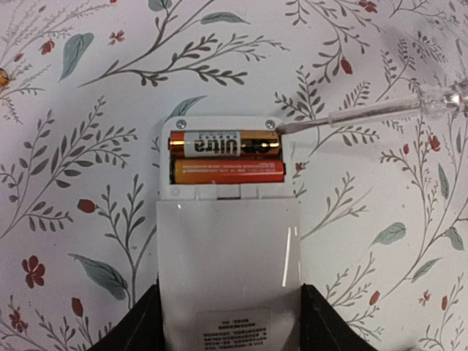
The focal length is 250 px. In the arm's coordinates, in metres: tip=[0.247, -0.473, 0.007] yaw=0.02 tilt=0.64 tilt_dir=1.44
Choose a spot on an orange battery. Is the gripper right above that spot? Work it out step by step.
Orange battery: at (189, 171)
Where the gripper would land: (233, 298)
Offset right in the image ≈ -0.018 m
Offset up in the image ≈ 0.050 m
Image right, in the arm's axes = (cos(yaw), sin(yaw)) = (cos(0.02), sin(0.02)) = (1.000, 0.020)
Image up, in the arm's axes = (-sin(yaw), cos(yaw)) = (-0.020, 1.000)
Move = offset right × image right + offset up × image up = -0.018 × (1.000, 0.020) + 0.050 × (-0.020, 1.000) = (-0.019, 0.050) m
New position = tip + move = (0.247, -0.473) + (-0.019, 0.050) = (0.228, -0.423) m
Distance to move = √((-0.019)² + 0.050²) = 0.053 m
Lined up (within 0.02 m)? 0.053 ≥ 0.02, so no
